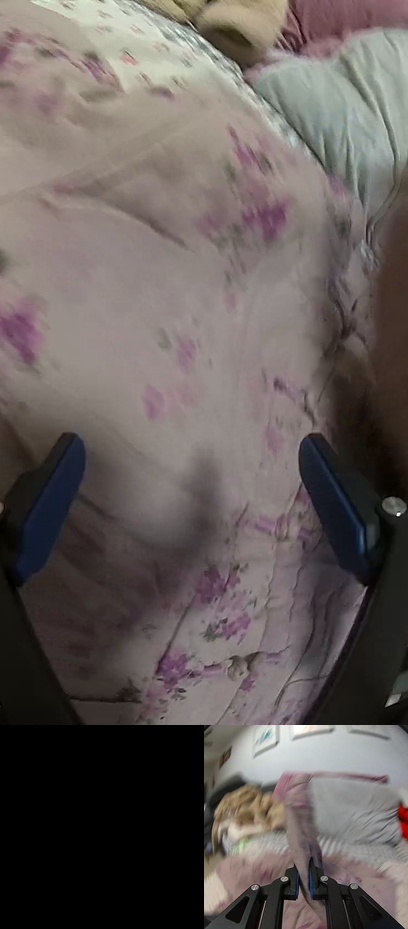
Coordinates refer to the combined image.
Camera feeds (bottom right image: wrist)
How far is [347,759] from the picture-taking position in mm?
727

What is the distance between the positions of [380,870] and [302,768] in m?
1.091

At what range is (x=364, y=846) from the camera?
0.413m

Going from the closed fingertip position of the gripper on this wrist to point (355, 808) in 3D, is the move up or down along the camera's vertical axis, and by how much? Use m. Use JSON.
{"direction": "up", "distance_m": 0.172}

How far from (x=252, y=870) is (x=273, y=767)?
48.60 inches

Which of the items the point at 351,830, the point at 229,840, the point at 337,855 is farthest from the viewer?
the point at 229,840

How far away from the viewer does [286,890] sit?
63 mm

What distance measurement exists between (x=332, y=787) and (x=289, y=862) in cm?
57.2

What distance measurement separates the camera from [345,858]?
31.2cm

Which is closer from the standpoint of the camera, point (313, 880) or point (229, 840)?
point (313, 880)

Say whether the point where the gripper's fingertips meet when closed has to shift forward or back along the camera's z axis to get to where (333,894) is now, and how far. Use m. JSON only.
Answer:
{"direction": "back", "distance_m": 0.073}

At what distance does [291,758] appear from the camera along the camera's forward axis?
3.050 ft

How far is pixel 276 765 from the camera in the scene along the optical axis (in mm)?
1018

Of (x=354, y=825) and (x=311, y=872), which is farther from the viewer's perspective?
(x=354, y=825)

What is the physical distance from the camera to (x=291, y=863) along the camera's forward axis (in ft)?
1.011

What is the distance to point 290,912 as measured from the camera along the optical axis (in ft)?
0.543

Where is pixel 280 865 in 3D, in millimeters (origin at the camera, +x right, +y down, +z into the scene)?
(-86, 126, 293)

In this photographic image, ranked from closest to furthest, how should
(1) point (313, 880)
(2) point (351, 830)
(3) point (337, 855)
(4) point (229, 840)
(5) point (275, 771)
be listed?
(1) point (313, 880)
(3) point (337, 855)
(2) point (351, 830)
(4) point (229, 840)
(5) point (275, 771)

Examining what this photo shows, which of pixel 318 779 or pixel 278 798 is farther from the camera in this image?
pixel 278 798

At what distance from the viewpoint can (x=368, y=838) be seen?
46.1 cm

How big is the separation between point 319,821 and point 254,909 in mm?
548

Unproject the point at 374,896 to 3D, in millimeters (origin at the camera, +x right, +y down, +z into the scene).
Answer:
(171, 165, 145)

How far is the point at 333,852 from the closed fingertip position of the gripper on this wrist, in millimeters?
290

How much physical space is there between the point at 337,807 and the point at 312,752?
754 millimetres

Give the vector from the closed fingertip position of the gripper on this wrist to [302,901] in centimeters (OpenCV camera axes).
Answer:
(-0.8, 14.6, 6.9)

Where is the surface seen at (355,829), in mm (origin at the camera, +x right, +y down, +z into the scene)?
(282, 8, 500)

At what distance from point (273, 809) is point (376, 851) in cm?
77.7
